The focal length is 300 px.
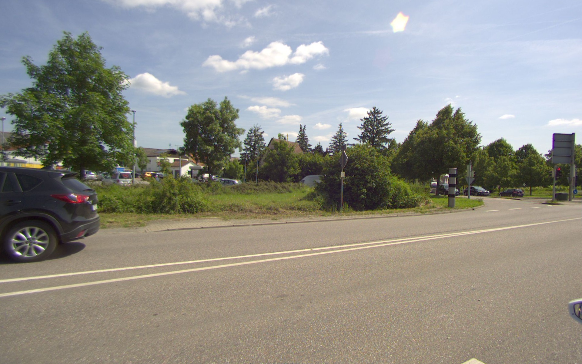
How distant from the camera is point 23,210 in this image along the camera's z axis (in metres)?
5.21

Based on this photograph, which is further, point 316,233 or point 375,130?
point 375,130

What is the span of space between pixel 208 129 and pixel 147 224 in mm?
19249

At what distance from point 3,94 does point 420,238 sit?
21972mm

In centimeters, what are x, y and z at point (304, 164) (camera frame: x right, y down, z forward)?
(198, -327, 5130)

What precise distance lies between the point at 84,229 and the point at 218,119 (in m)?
21.4

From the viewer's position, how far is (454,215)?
45.4 feet

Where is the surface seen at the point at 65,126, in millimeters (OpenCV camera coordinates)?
(-12915, -3169, 16925)

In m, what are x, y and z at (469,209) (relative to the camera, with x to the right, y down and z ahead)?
(10.25, 1.40, 17.32)

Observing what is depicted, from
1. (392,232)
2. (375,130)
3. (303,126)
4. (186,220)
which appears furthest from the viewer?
(303,126)

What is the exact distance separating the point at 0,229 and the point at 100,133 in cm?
1858

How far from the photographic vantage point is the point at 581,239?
27.5 feet

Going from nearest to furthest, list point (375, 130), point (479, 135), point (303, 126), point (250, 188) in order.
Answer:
point (250, 188) < point (479, 135) < point (375, 130) < point (303, 126)

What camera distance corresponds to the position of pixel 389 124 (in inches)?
2635

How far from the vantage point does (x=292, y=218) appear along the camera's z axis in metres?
11.4

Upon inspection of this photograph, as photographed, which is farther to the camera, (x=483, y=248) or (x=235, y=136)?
(x=235, y=136)

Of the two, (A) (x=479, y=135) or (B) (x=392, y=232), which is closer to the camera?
(B) (x=392, y=232)

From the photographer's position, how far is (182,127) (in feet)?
84.0

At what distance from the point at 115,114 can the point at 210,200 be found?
7885mm

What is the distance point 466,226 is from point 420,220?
5.89ft

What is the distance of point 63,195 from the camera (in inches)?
216

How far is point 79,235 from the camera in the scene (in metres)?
5.58

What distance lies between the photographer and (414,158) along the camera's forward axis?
3279cm
